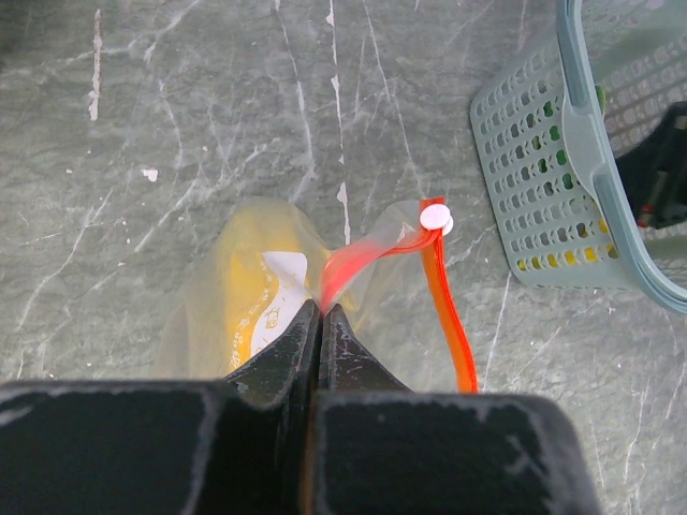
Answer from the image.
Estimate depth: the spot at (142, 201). Roughly 36.3 cm from the viewpoint.
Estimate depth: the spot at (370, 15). Roughly 46.2 cm from the viewpoint.
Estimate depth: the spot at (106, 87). Roughly 36.6 cm from the viewpoint.
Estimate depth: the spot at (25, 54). Roughly 34.9 cm from the viewpoint.
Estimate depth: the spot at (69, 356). Roughly 33.1 cm from the viewpoint.
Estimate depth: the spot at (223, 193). Roughly 38.6 cm from the viewpoint.
